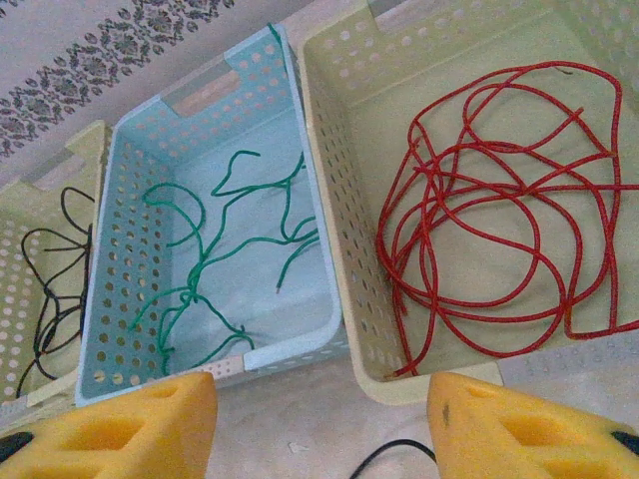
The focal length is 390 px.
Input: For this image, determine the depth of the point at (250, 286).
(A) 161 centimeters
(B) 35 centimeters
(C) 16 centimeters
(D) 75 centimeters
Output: (B) 35 centimeters
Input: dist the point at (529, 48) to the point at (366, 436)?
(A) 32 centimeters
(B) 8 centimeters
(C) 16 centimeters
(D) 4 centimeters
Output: (A) 32 centimeters
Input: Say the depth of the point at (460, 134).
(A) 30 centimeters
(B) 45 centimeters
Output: (A) 30 centimeters
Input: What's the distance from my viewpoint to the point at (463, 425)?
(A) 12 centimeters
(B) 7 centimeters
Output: (B) 7 centimeters
